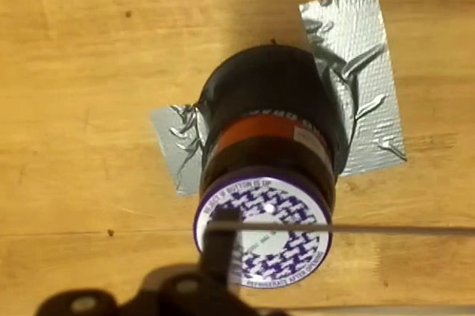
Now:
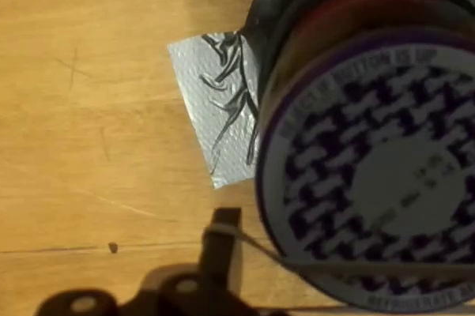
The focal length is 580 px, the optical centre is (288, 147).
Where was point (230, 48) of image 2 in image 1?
[188, 114]
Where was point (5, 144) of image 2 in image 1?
[38, 167]
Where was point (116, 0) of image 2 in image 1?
[115, 83]
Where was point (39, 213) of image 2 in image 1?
[60, 210]
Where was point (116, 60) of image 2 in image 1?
[114, 118]
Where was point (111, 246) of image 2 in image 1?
[109, 231]
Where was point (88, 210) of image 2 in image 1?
[94, 209]
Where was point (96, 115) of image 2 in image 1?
[101, 151]
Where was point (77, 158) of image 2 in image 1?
[87, 177]
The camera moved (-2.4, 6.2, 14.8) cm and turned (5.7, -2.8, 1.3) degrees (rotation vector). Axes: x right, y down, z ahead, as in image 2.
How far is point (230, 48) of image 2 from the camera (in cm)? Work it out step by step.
In image 1: (188, 114)
Lens distortion: small
Without the rotation = (188, 114) rotated by (-5.7, 2.8, -1.3) degrees = (217, 174)
Disparity in y = 174 - 48 = 126 px
Pixels from centre = 174 - 147 = 27 px
Depth = (focal length · move down - pixels from centre · move ahead) / disparity = (580 · 6.2 - 27 · 14.8) / 126 = (3596 - 399.6) / 126 = 3196.4 / 126 = 25.4 cm
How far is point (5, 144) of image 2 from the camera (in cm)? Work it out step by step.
In image 1: (38, 167)
Lens distortion: small
Without the rotation = (38, 167) rotated by (-5.7, 2.8, -1.3) degrees = (70, 230)
Disparity in y = 230 - 144 = 86 px
Pixels from centre = 230 - 147 = 83 px
Depth = (focal length · move down - pixels from centre · move ahead) / disparity = (580 · 6.2 - 83 · 14.8) / 86 = (3596 - 1228.4) / 86 = 2367.6 / 86 = 27.5 cm
